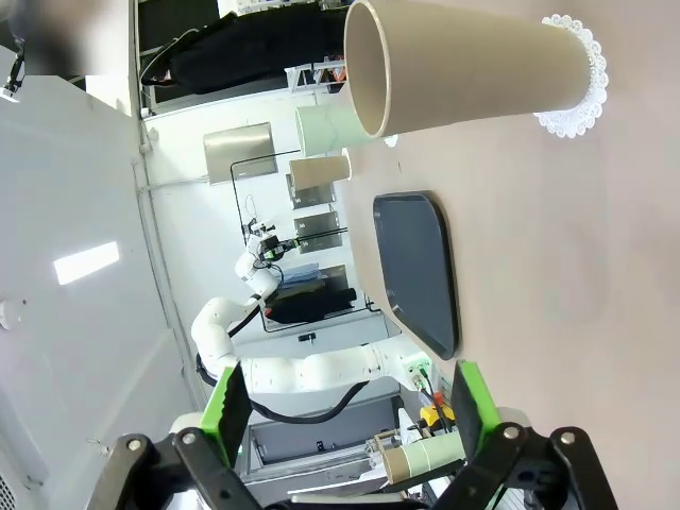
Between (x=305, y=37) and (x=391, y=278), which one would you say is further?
(x=305, y=37)

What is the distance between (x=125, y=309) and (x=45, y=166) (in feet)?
4.964

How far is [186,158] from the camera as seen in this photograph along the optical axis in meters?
4.094

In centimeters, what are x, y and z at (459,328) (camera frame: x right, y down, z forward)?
(16.8, 8.7, 53.8)

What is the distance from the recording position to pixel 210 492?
2.72 inches

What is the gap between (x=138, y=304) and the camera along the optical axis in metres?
3.320

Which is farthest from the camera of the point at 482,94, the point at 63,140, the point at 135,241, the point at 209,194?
the point at 209,194

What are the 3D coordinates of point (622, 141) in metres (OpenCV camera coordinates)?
(0.185, -0.084, 0.199)

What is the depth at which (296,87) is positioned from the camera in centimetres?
375.6

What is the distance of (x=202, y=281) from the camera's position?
4266mm

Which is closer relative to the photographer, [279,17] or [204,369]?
[204,369]

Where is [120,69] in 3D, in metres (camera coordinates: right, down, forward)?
(-2.451, -2.188, 3.350)

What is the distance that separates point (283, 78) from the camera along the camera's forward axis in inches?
165.27

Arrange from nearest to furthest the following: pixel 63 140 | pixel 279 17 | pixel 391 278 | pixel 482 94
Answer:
pixel 482 94
pixel 391 278
pixel 279 17
pixel 63 140

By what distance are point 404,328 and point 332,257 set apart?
11.864ft

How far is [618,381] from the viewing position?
0.783ft

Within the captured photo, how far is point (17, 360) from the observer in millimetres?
1439

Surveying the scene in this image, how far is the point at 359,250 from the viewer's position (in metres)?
1.142

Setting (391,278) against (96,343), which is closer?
(391,278)

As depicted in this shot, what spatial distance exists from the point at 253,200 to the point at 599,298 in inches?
167.68

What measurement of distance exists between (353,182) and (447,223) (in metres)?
0.544

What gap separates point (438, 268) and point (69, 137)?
2947 mm

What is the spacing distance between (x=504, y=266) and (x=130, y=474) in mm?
393
